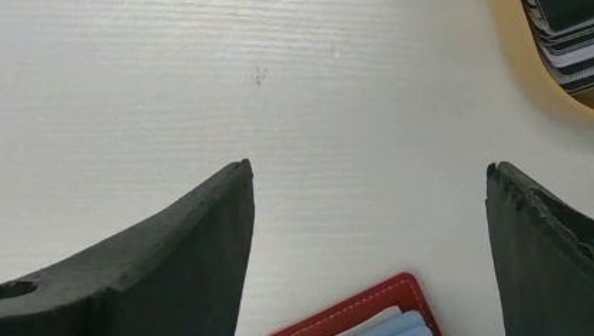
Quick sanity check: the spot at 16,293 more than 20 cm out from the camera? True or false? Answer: false
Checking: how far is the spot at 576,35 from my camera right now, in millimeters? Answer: 218 mm
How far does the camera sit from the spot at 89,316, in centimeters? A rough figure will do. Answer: 7 cm
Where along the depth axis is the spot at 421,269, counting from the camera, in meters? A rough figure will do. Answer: 0.26 m
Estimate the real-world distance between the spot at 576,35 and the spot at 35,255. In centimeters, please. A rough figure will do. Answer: 24 cm
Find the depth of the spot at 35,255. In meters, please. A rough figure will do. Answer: 0.28 m
